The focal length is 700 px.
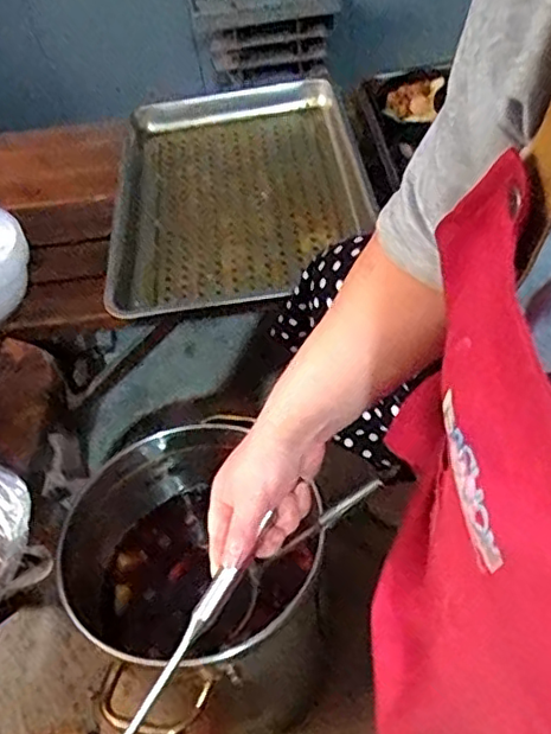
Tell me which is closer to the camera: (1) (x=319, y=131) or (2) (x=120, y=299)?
(2) (x=120, y=299)

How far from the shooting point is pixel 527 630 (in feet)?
0.880

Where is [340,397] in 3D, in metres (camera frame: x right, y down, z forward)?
(0.050, 0.024, 0.534)

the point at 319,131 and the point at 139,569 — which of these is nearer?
the point at 139,569

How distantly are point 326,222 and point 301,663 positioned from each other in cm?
67.1

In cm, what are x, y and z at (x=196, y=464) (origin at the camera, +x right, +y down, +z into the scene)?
(-11.5, 14.1, 100.8)

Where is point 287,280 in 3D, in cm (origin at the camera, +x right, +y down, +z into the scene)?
(1.8, -13.1, 105.5)

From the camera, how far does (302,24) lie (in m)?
1.752

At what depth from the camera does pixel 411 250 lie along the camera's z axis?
0.448 meters

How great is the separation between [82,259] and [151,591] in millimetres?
549

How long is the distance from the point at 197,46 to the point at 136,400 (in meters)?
1.100

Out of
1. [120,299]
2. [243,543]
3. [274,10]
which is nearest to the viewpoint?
[243,543]

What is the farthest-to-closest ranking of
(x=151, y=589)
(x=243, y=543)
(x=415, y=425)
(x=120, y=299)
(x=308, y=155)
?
(x=308, y=155), (x=120, y=299), (x=151, y=589), (x=415, y=425), (x=243, y=543)

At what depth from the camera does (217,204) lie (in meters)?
1.216

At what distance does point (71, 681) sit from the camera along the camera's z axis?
1.077m

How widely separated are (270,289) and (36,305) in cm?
37.2

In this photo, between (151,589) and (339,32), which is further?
(339,32)

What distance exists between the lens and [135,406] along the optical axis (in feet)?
4.796

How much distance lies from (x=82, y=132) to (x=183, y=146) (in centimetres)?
22.3

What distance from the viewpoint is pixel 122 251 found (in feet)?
3.540

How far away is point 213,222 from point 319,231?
188 mm

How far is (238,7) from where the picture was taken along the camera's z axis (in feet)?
5.376

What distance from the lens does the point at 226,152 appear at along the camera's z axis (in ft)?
4.408
